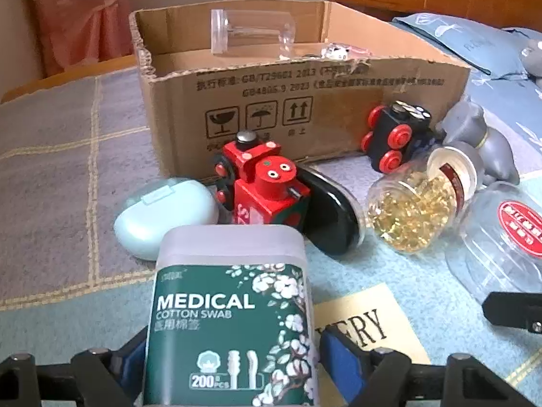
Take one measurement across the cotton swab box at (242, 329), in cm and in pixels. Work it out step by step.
Physical size ~ 5.5 cm
Endpoints: (147, 332), (314, 327)
Size in pixels = sqrt((314 - 147)**2 + (332 - 327)**2) = 167 px
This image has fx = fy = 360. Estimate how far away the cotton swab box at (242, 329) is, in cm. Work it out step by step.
Depth = focal length * physical size / size in pixels = 360 * 5.5 / 167 = 11.9 cm
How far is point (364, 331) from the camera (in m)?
0.16
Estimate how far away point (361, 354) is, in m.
0.10
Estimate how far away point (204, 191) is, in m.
0.19
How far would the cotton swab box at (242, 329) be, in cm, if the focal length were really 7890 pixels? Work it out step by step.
Depth = focal length * physical size / size in pixels = 7890 * 5.5 / 167 = 259.9 cm
